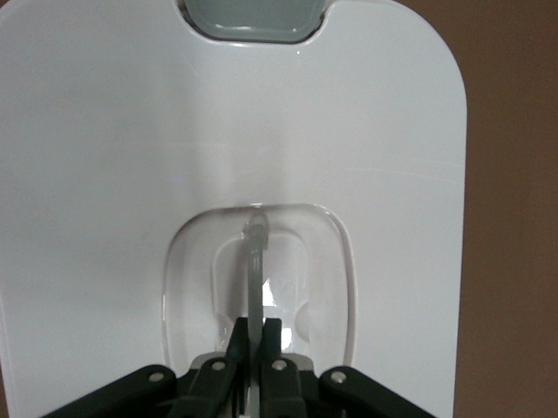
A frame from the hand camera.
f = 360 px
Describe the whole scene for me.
A black gripper reaches in from the bottom of the view over a glossy white panel with rounded corners. The panel has a clear recessed area near the gripper and a grey piece set into its far edge. A plain brown surface shows to the right.

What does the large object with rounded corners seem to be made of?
Smooth, glossy plastic

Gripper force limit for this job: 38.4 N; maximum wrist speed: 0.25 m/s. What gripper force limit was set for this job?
38.4 N

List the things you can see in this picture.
A white plastic lid or panel with a grey piece at its top edge and a clear recessed part, a black gripper with a thin pale strip between its jaws, and a plain brown surface.

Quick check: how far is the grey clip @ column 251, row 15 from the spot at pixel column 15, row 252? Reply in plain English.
Estimated: 15 cm.

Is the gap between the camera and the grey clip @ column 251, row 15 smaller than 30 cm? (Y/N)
Y

